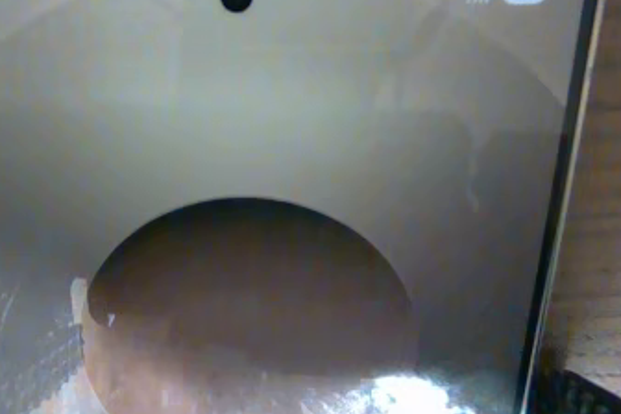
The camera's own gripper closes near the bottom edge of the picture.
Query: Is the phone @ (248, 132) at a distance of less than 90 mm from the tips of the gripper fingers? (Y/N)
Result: Y
